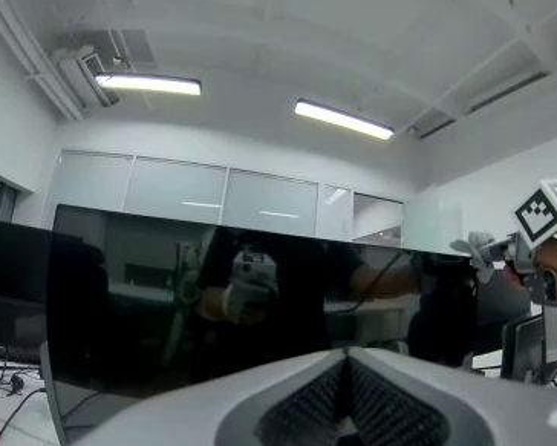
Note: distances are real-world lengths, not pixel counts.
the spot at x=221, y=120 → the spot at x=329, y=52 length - 156 centimeters
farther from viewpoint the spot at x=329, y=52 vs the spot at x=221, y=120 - the spot at x=221, y=120
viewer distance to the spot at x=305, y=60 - 255 centimeters
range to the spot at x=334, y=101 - 315 centimeters
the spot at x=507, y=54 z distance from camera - 142 centimeters
